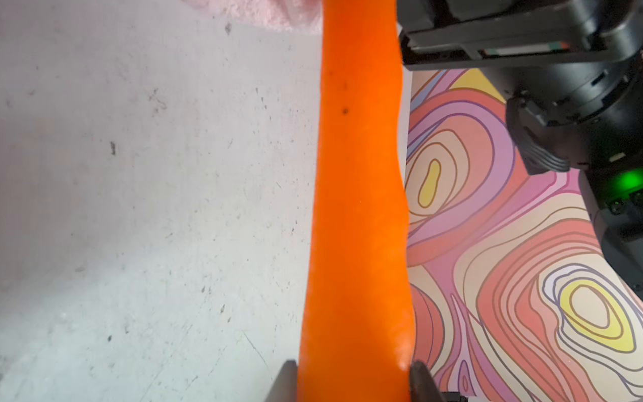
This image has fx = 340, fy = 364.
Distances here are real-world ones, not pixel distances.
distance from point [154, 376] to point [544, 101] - 20.5 cm
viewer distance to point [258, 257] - 20.4 cm
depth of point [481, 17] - 10.7 cm
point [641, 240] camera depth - 17.2 cm
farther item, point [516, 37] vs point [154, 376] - point [154, 376]
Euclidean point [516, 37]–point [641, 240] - 14.8 cm
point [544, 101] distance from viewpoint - 15.1 cm
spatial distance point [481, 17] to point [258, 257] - 15.9 cm
